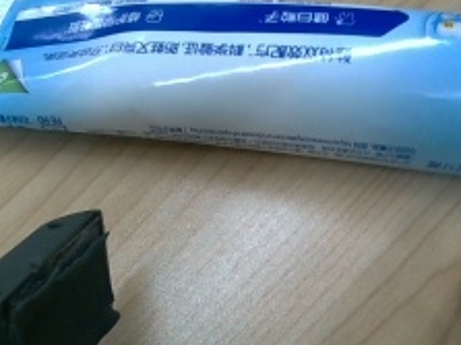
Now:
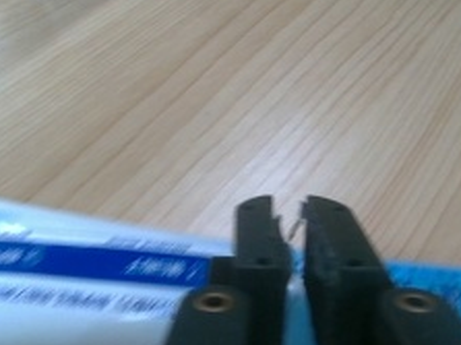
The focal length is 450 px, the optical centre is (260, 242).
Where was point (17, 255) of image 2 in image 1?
[135, 17]
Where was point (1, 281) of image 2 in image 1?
[118, 41]
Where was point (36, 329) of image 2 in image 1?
[160, 84]
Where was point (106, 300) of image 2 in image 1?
[242, 48]
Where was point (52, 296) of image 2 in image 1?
[178, 48]
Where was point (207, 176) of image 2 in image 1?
out of view
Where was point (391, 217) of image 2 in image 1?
out of view
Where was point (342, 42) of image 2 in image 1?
out of view
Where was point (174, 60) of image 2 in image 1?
out of view
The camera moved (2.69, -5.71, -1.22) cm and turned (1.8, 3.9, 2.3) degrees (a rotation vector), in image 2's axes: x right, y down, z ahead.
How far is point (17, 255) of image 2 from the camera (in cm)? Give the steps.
In image 1: (135, 17)
Lens distortion: small
Corrected for the turn = (135, 17) rotated by (-1.8, -3.9, -2.3) degrees = (95, 35)
Disparity in y = 35 − 255 = -220 px
Pixels from centre = 35 − 242 = -207 px
Depth = (focal length × move down − pixels from centre × move ahead) / disparity = (450 × (-5.71) − (-207) × (-1.22)) / (-220) = (-2569.5 − 252.54) / (-220) = -2822.04 / (-220) = 12.8 cm
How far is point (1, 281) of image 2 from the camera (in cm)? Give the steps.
In image 1: (118, 41)
Lens distortion: small
Corrected for the turn = (118, 41) rotated by (-1.8, -3.9, -2.3) degrees = (78, 60)
Disparity in y = 60 − 281 = -221 px
Pixels from centre = 60 − 242 = -182 px
Depth = (focal length × move down − pixels from centre × move ahead) / disparity = (450 × (-5.71) − (-182) × (-1.22)) / (-221) = (-2569.5 − 222.04) / (-221) = -2791.54 / (-221) = 12.6 cm
